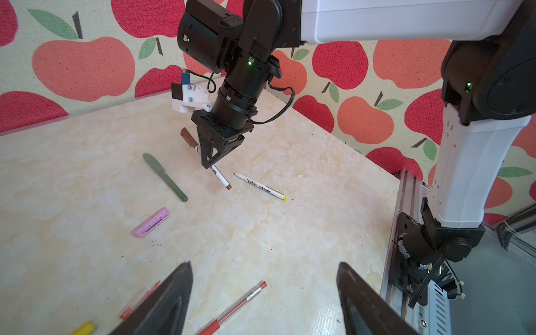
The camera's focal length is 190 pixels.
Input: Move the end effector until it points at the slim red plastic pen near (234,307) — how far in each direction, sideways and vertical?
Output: 1.6 inches to the left and 8.4 inches down, roughly.
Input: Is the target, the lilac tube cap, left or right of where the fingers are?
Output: My answer: left.
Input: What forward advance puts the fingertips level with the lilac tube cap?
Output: The lilac tube cap is 7.1 inches ahead.
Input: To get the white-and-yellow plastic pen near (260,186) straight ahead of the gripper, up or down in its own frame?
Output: For pointing at the white-and-yellow plastic pen near (260,186), the required vertical shift in the gripper's frame is down.
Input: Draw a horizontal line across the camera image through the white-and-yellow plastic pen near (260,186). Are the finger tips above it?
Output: No.
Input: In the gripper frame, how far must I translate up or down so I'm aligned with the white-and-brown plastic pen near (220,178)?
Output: The TCP, moving up or down in gripper coordinates to center on the white-and-brown plastic pen near (220,178), needs to go 4.2 inches down.
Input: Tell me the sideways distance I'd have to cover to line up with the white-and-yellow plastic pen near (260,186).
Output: 0.2 inches to the left to line up with the white-and-yellow plastic pen near (260,186).
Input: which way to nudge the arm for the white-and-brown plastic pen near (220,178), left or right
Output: For the white-and-brown plastic pen near (220,178), it's left.
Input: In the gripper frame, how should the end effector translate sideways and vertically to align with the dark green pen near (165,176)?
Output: To line the gripper up with the dark green pen near (165,176) in its own frame, it should move 7.6 inches to the left and 4.1 inches down.
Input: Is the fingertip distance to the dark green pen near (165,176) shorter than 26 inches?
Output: yes
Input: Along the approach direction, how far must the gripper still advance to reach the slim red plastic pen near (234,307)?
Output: 3.8 inches in the pointing direction.
